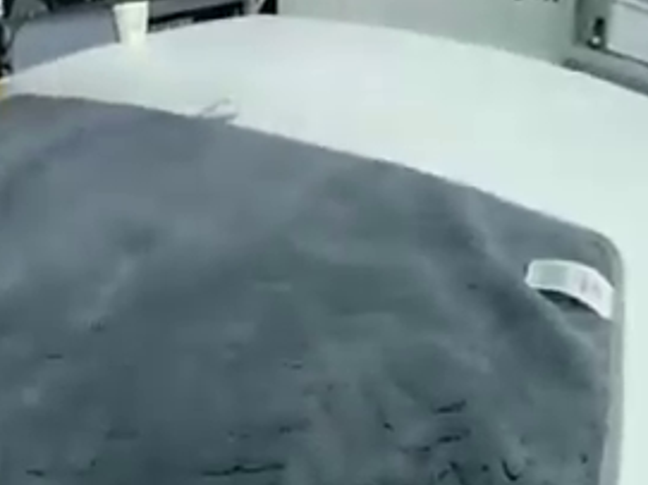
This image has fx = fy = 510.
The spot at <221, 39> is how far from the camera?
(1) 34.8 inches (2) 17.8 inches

1

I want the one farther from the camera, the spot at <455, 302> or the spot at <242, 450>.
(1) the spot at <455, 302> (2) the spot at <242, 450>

1

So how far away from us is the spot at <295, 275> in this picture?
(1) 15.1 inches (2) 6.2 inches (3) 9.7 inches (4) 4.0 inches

3

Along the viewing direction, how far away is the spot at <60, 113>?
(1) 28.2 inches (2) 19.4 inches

2

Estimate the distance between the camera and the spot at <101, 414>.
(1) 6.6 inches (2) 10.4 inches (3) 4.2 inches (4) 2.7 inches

1

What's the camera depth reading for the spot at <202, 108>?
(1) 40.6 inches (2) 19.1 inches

2

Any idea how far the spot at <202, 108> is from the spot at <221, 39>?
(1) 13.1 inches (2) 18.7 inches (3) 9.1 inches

2

